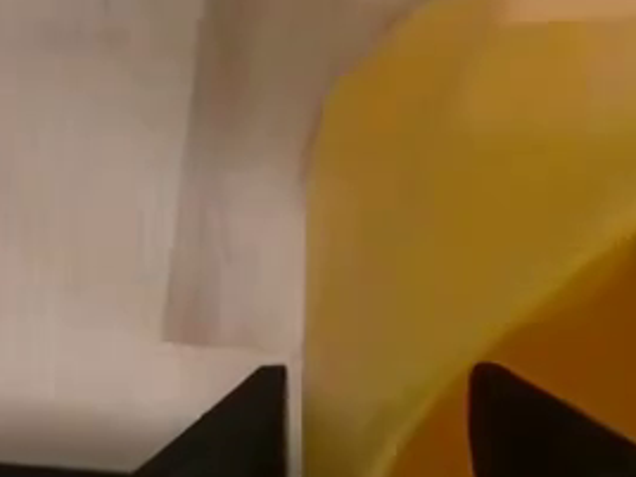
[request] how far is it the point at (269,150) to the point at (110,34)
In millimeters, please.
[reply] about 34 mm
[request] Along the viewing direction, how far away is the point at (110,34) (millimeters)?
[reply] about 128 mm
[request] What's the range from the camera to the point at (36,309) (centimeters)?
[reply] about 15.0 cm
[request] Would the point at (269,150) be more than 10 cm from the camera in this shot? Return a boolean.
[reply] true
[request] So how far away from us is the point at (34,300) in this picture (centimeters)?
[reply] about 14.9 cm
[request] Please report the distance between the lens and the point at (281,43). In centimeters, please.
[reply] about 13.2 cm
